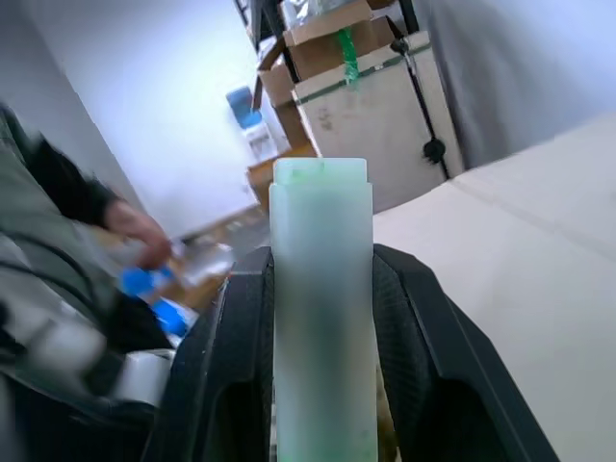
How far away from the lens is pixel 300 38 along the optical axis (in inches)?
35.75

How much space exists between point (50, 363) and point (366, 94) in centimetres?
92.7

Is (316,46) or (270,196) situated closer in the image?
(270,196)

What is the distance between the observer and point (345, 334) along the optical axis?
0.093 meters

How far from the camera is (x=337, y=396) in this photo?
0.312ft

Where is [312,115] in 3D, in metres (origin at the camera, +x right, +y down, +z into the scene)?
(0.026, -0.310, 1.017)

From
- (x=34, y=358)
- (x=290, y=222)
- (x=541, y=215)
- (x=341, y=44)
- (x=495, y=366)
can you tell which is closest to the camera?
(x=495, y=366)

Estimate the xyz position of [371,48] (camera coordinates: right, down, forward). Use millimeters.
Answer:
(176, -469, 969)

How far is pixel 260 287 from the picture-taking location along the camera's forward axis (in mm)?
73

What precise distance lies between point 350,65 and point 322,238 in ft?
3.220

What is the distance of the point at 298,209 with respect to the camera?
0.293 feet

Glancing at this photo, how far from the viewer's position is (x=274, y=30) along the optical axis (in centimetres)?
106.2

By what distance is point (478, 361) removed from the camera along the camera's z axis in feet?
0.199

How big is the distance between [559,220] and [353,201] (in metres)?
0.490

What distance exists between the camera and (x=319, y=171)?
0.294 ft

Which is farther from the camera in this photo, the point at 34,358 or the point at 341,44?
the point at 341,44

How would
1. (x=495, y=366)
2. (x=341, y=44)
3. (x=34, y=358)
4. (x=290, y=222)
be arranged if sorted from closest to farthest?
1. (x=495, y=366)
2. (x=290, y=222)
3. (x=34, y=358)
4. (x=341, y=44)

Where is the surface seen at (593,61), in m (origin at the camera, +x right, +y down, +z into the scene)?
(0.611, -0.357, 0.787)

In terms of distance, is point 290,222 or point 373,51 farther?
point 373,51

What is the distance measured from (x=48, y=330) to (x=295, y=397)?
0.912 ft

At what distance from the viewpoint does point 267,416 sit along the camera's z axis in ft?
0.208

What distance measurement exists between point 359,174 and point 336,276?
2.5 cm

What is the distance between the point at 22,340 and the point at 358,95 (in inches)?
36.31
